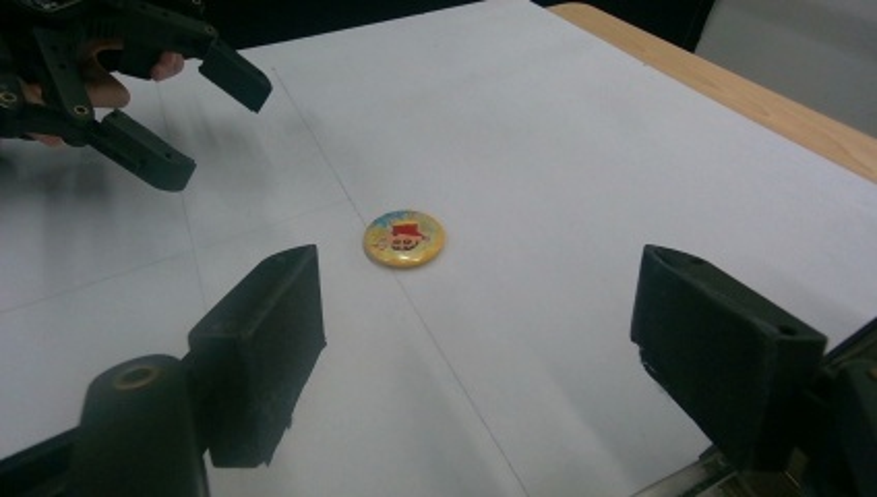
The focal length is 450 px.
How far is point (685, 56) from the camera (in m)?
0.45
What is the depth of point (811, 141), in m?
0.34
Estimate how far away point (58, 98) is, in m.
0.19
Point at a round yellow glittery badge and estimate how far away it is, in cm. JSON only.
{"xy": [404, 241], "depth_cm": 24.2}
